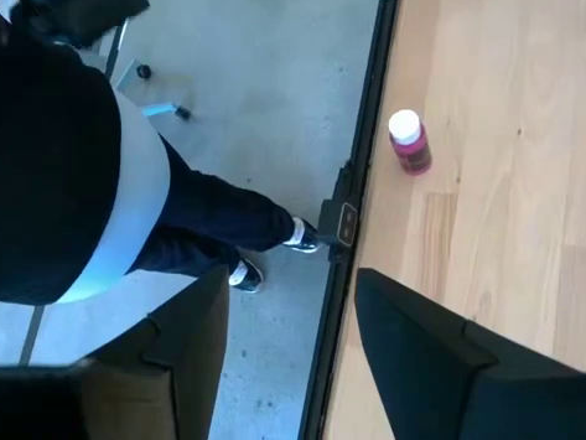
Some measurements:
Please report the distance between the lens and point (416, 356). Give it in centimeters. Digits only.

7.6

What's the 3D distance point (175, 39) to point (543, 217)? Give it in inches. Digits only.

75.9

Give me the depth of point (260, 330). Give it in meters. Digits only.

1.396

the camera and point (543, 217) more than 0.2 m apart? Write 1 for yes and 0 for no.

1

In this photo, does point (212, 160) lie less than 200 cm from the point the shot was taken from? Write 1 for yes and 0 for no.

1

